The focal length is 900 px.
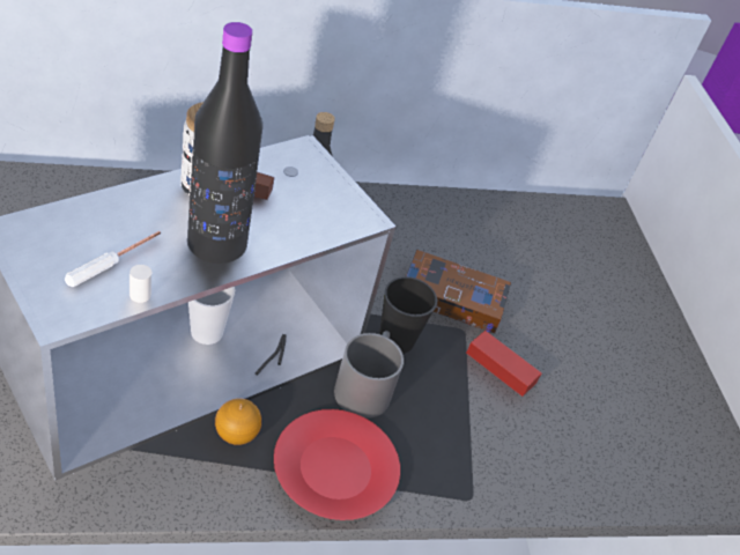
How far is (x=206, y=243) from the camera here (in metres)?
1.07

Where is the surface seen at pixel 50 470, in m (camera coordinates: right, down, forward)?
(-0.417, 0.251, 1.149)

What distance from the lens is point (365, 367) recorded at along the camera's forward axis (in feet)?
4.45

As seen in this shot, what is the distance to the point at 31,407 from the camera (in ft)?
3.68

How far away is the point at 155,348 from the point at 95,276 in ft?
0.97

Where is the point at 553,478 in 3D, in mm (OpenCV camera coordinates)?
(263, 289, 1304)

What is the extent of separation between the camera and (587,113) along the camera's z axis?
170.5 centimetres

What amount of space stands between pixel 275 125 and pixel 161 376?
559 mm

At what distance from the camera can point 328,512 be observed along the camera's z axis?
1175mm

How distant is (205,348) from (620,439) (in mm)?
642

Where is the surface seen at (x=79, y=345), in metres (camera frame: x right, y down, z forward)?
(-0.425, 0.099, 1.289)

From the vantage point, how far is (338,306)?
1.38 m

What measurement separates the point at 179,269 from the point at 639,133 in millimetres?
1052

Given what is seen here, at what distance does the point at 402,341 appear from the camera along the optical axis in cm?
138.3

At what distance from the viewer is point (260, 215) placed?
3.825ft

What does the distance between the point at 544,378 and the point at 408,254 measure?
1.053 ft

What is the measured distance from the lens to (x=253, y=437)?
1220mm

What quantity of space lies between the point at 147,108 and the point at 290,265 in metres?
0.60
